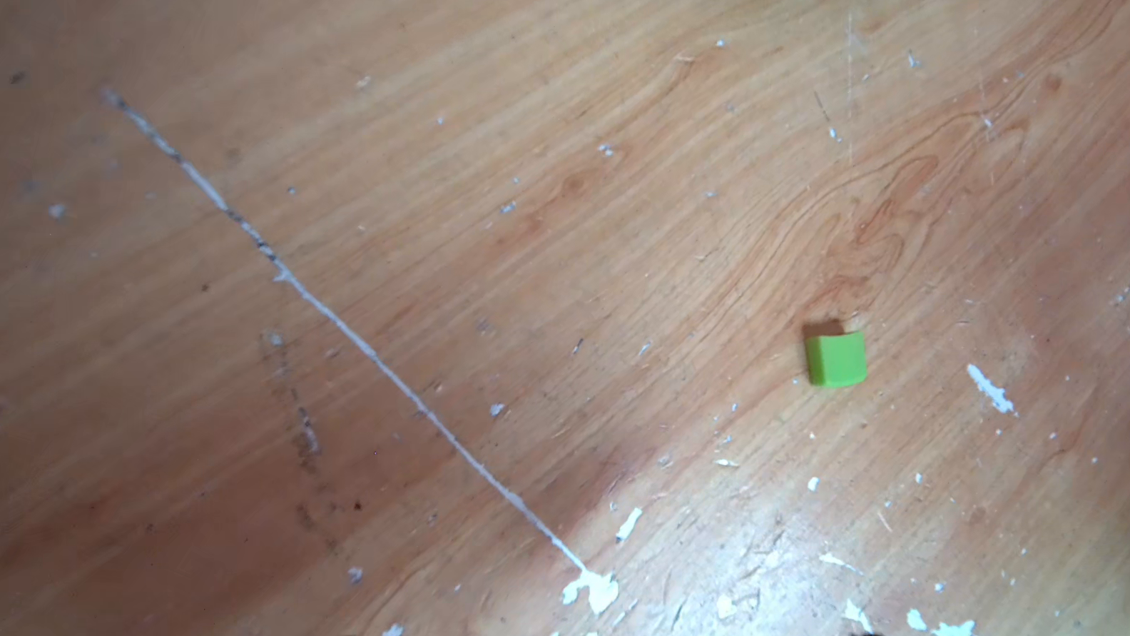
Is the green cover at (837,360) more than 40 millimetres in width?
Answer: No
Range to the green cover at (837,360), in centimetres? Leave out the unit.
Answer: 16
